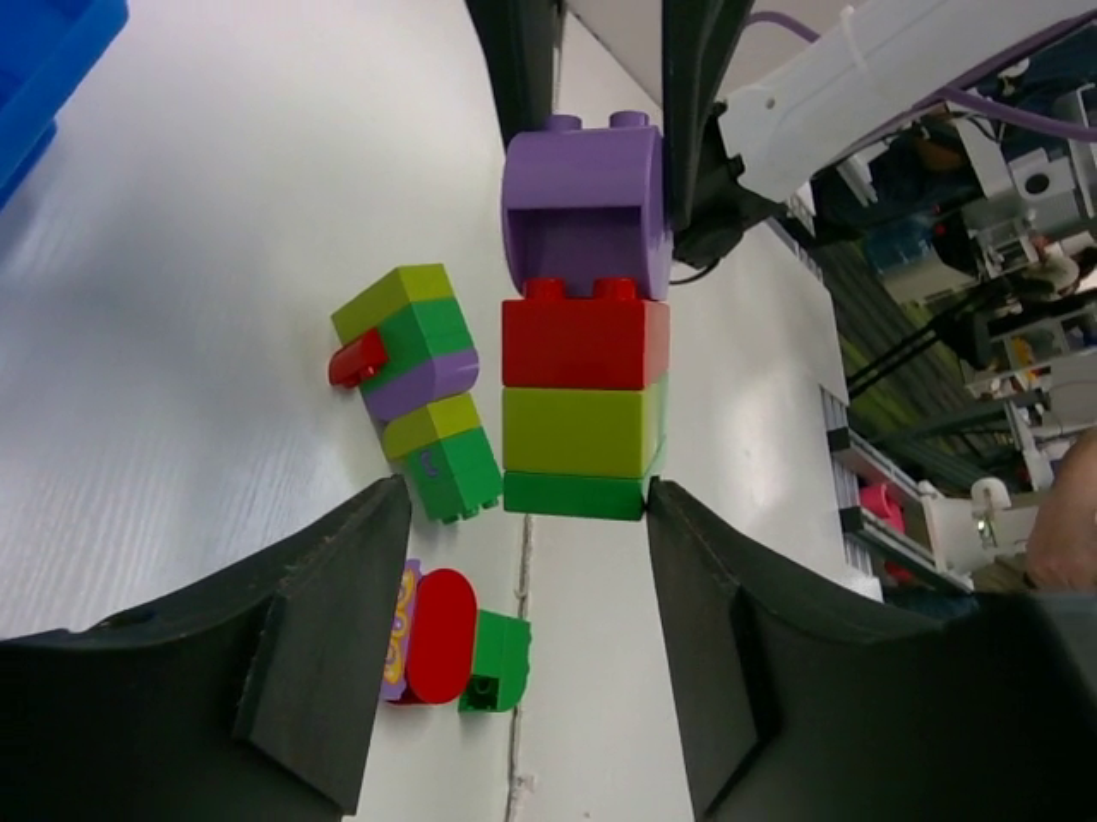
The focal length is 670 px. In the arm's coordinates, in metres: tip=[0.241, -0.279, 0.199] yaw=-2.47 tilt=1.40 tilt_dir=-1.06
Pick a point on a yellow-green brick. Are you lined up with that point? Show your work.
Yellow-green brick: at (408, 283)
Where the gripper would land if lowered straight down: (524, 495)
Offset right in the picture ≈ 0.039 m (as if seen from straight overhead; perspective puts the point's pixel left of the landing spot)
Offset up in the picture ≈ 0.155 m
Picture right, in the arm's axes = (cos(yaw), sin(yaw)) = (cos(-2.47), sin(-2.47)) = (-0.783, -0.622)
Picture up, in the arm's axes = (-sin(yaw), cos(yaw)) = (0.622, -0.783)
Move = offset right · picture right + offset up · picture up = 0.039 · (-0.783, -0.622) + 0.155 · (0.622, -0.783) = (0.066, -0.146) m
Goal = tip + move = (0.241, -0.279) + (0.066, -0.146) = (0.307, -0.425) m
Distance to move = √(0.066² + (-0.146)²) = 0.160 m
Lined up (within 0.02 m)? 0.160 ≥ 0.02, so no
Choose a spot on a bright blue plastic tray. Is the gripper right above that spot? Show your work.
Bright blue plastic tray: at (52, 38)
Where the gripper would land if lowered straight down: (524, 495)
Offset right in the picture ≈ -0.115 m
Offset up in the picture ≈ 0.163 m
Picture right, in the arm's axes = (cos(yaw), sin(yaw)) = (cos(-2.47), sin(-2.47)) = (-0.783, -0.622)
Picture up, in the arm's axes = (-sin(yaw), cos(yaw)) = (0.622, -0.783)
Move = offset right · picture right + offset up · picture up = -0.115 · (-0.783, -0.622) + 0.163 · (0.622, -0.783) = (0.191, -0.056) m
Goal = tip + move = (0.241, -0.279) + (0.191, -0.056) = (0.432, -0.335) m
Distance to move = √(0.191² + (-0.056)²) = 0.199 m
Lined up (within 0.02 m)? 0.199 ≥ 0.02, so no
